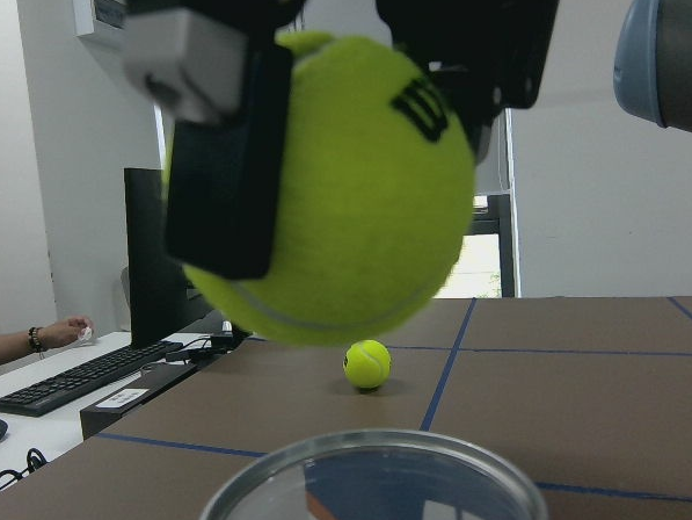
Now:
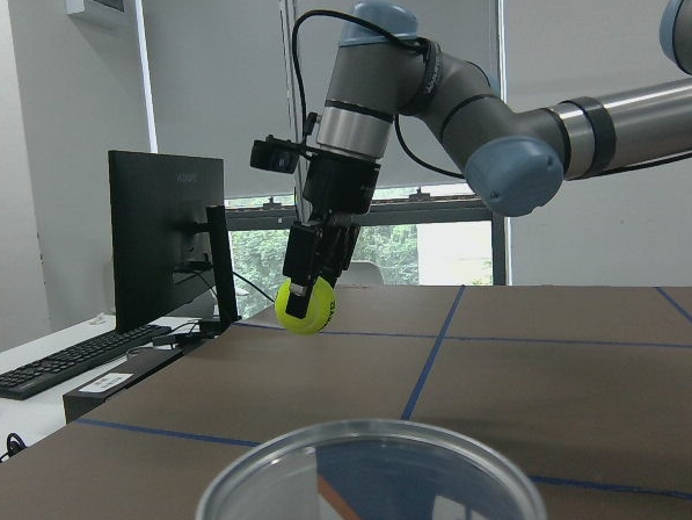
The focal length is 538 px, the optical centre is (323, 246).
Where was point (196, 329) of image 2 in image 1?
[208, 344]
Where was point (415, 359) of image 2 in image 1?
[431, 371]
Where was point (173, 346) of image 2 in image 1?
[186, 362]
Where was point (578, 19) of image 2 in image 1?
[581, 33]
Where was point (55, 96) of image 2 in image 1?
[65, 116]
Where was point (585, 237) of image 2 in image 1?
[593, 248]
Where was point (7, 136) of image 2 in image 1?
[19, 156]
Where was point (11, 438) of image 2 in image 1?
[31, 453]
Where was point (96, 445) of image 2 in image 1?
[118, 458]
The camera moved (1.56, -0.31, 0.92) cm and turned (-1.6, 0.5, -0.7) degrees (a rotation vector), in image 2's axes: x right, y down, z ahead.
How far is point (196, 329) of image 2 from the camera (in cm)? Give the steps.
Same point in image 1: (208, 344)
Lens distortion: small
With the camera's turn undone = (208, 344) rotated by (1.6, -0.5, 0.7) degrees = (203, 327)
Disparity in x = 203 - 196 = 7 px, too small to triangulate
Depth by eye ≈ 136.7 cm
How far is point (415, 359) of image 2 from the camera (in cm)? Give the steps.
Same point in image 1: (431, 371)
Lens distortion: small
With the camera's turn undone = (431, 371) rotated by (1.6, -0.5, 0.7) degrees = (424, 356)
Disparity in x = 424 - 415 = 9 px, too small to triangulate
Depth by eye ≈ 80.4 cm
